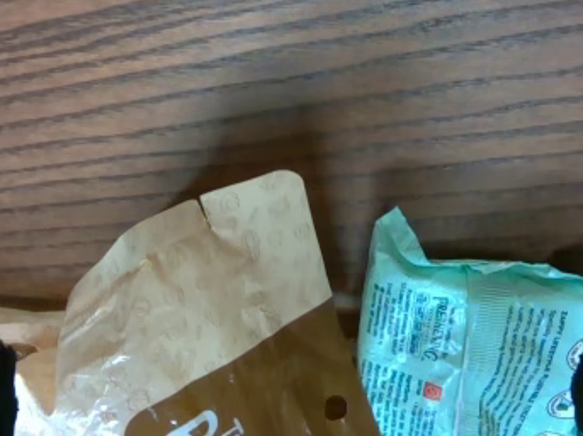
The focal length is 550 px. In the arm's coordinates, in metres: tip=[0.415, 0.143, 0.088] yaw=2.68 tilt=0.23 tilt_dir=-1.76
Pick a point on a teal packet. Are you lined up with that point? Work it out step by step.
Teal packet: at (480, 329)
Where the gripper would land: (330, 216)
Gap right in the image ≈ 0.044 m
Gap up in the image ≈ -0.023 m
Image right, in the arm's axes = (cos(yaw), sin(yaw)) = (cos(2.68), sin(2.68)) = (-0.895, 0.445)
Image up, in the arm's axes = (-sin(yaw), cos(yaw)) = (-0.445, -0.895)
Move = gap right × image right + gap up × image up = 0.044 × (-0.895, 0.445) + (-0.023) × (-0.445, -0.895) = (-0.029, 0.040) m
Target = tip + move = (0.415, 0.143) + (-0.029, 0.040) = (0.386, 0.183) m
Length of the move = √((-0.029)² + 0.040²) = 0.049 m
Lined up (within 0.02 m)? 0.049 ≥ 0.02, so no
